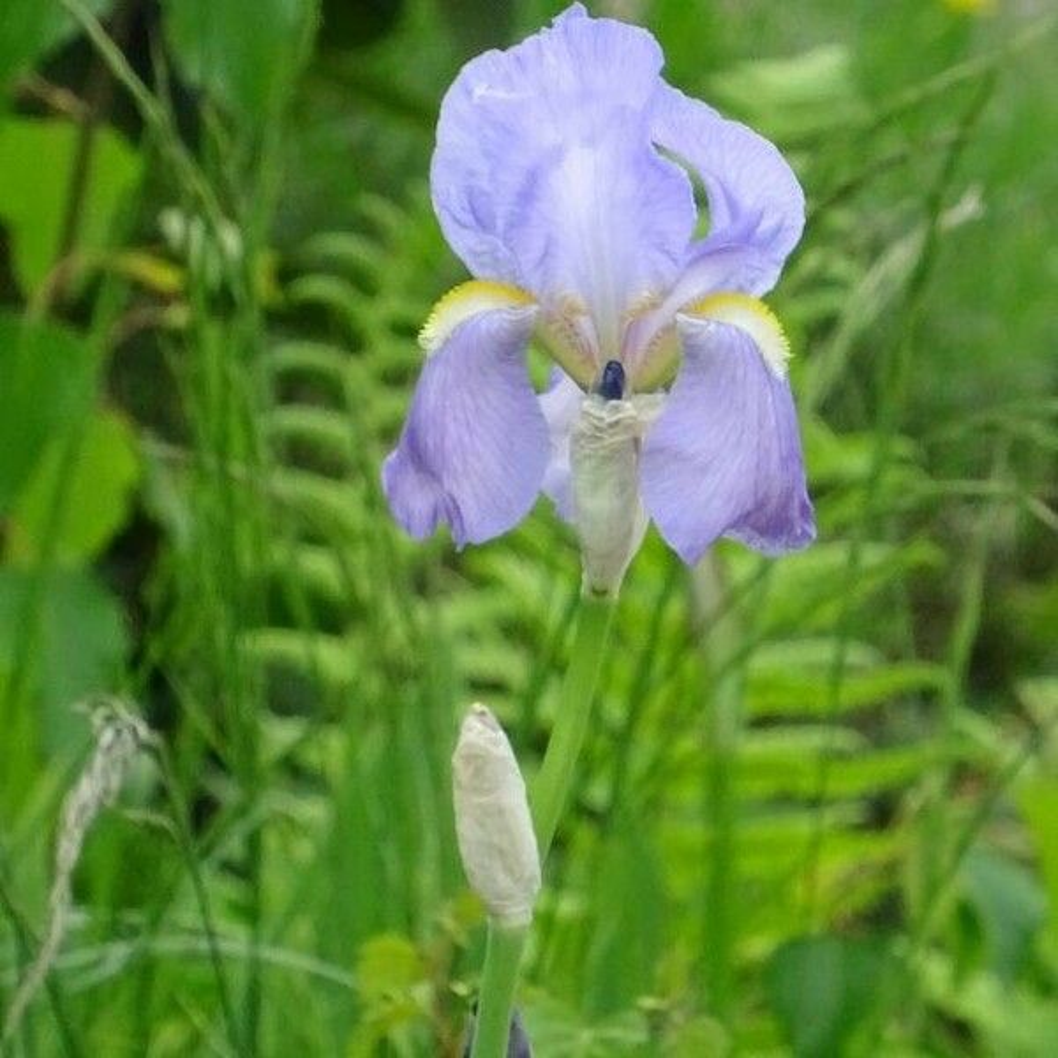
Operator: How broad is the drooping petal located at (727,450)?
[A] 41 millimetres
[B] 62 millimetres
Robot: A
Operator: How broad is the papery bud sheath located at (494,820)?
Robot: 14 millimetres
Operator: I'd like the real length of the papery bud sheath located at (494,820), please.
[A] 42 millimetres
[B] 84 millimetres
Robot: A
